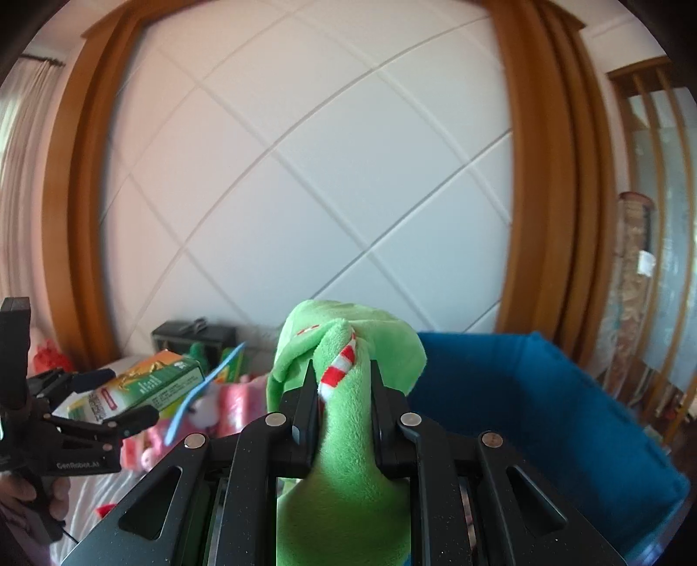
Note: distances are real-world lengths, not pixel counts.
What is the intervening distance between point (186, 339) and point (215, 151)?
1.881 ft

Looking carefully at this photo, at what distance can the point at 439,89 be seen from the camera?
602 millimetres

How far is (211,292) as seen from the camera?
78.3 centimetres

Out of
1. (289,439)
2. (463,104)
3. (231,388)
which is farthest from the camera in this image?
(463,104)

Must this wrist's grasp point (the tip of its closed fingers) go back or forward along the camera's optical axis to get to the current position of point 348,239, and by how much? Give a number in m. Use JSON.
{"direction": "forward", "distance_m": 0.613}

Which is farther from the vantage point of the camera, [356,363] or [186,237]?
[186,237]

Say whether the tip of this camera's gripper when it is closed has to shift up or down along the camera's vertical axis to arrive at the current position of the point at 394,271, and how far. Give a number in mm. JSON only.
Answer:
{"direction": "up", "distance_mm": 112}

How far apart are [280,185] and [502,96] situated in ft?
2.634

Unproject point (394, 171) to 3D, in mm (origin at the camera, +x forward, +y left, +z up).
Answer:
(687, -143, 354)

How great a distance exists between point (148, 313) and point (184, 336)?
0.898ft

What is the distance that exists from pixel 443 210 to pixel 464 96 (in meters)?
0.404

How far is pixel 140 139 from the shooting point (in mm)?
624

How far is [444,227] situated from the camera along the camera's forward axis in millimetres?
728

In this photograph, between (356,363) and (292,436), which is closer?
(292,436)

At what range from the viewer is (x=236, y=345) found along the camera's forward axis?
77.9 centimetres

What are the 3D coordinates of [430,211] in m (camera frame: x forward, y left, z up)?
(0.717, -0.250, 0.246)

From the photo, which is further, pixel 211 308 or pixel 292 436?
pixel 211 308

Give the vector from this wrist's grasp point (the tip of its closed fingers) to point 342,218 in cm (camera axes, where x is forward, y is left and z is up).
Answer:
(59.8, 0.4, 25.6)

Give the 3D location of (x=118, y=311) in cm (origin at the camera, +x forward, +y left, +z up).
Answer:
(79.5, 90.3, -5.4)

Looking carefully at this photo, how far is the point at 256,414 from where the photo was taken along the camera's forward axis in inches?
18.09

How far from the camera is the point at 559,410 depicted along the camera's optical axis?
36.3 centimetres

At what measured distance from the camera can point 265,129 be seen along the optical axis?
0.650 meters

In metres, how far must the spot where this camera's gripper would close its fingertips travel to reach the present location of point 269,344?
0.738

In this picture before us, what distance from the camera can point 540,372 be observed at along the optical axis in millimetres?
456

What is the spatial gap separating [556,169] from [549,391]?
61.8 centimetres

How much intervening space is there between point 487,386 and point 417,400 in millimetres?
177

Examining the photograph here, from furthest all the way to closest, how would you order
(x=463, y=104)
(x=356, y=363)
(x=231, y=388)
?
(x=463, y=104)
(x=231, y=388)
(x=356, y=363)
